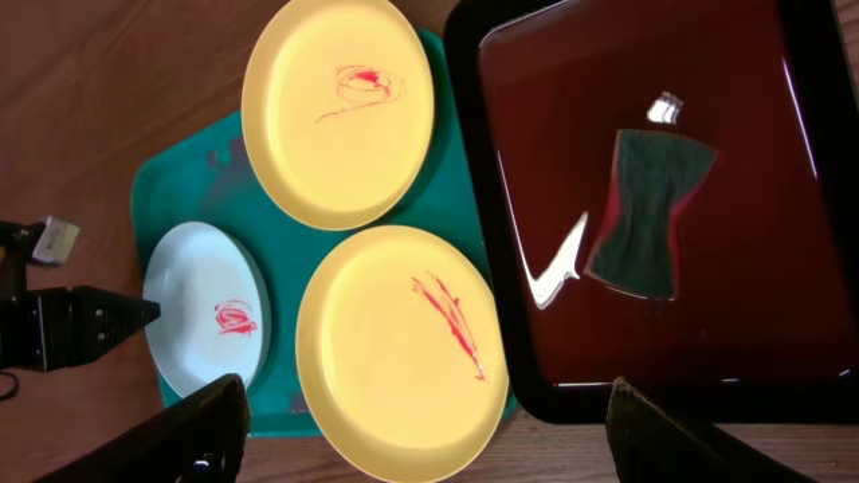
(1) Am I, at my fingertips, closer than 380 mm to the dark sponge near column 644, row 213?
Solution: Yes
